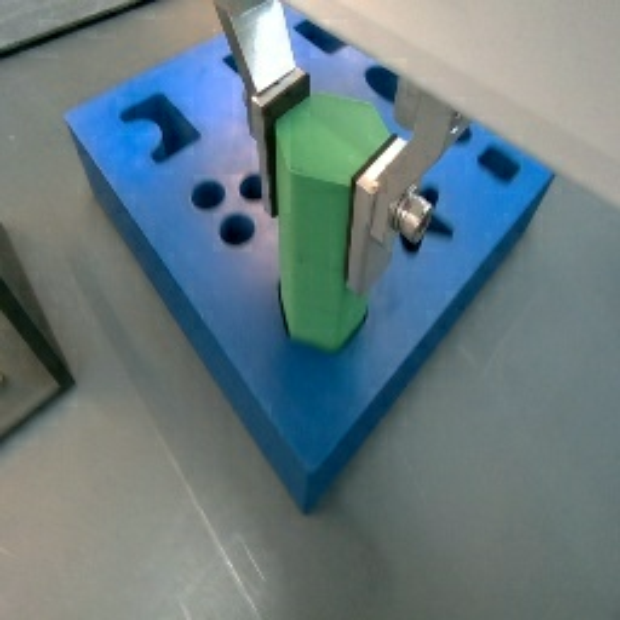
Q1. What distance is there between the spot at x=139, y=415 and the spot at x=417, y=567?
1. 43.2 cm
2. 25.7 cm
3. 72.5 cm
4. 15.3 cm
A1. 4

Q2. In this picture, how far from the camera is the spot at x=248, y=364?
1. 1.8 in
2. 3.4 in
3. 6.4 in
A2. 3

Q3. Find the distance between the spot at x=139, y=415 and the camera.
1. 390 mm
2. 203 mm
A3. 2

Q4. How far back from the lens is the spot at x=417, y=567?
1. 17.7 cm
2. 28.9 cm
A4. 1

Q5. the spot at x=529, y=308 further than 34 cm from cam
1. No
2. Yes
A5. 1

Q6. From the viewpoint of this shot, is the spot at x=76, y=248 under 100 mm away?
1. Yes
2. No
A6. 2

